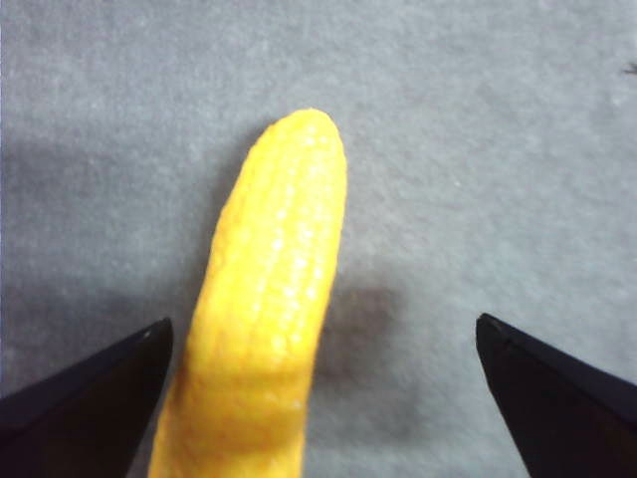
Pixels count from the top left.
Input: Which way to the corn from the tool tip, left or right?
Output: left
